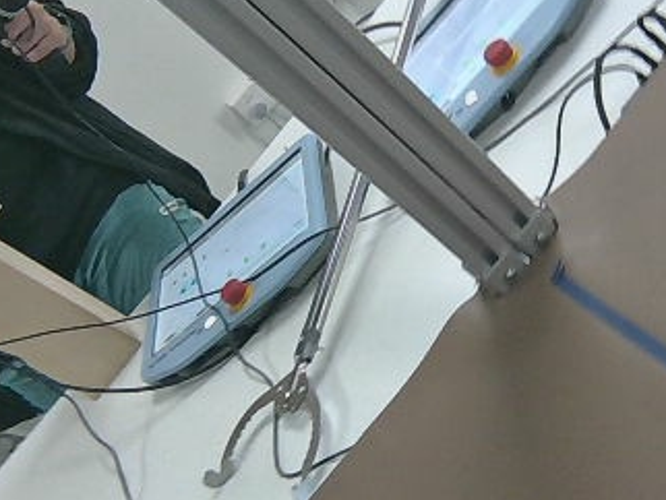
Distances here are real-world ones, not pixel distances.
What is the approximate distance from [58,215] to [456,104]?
0.733 meters

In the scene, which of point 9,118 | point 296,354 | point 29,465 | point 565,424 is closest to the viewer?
point 565,424

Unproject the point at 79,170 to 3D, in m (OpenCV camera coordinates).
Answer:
(-0.383, -0.121, 1.522)

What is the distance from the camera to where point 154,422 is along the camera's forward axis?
114.0 centimetres

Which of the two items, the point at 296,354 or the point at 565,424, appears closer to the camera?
the point at 565,424

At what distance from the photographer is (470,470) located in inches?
23.31

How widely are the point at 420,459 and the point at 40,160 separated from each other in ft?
3.420

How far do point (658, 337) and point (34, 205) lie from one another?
1130 millimetres

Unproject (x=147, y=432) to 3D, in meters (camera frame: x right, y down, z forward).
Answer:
(-0.211, 0.211, 1.136)

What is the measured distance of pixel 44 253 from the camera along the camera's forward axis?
1.471 metres

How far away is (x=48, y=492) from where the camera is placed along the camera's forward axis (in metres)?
1.232

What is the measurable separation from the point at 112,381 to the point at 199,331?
21.3cm

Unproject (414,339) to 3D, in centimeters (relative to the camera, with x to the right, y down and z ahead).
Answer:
(7.5, 8.3, 87.8)

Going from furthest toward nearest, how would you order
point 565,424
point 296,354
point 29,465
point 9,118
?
point 9,118 > point 29,465 > point 296,354 > point 565,424

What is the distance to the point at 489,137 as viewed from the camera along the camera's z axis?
3.145 ft

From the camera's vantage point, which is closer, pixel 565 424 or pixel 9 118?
pixel 565 424

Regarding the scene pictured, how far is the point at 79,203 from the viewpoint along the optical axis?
150.2 cm

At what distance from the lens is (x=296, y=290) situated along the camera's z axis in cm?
107.0

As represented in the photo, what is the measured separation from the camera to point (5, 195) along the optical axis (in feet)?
4.815

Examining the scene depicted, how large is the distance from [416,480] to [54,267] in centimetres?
98.6

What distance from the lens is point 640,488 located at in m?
0.497

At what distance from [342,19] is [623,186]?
8.91 inches
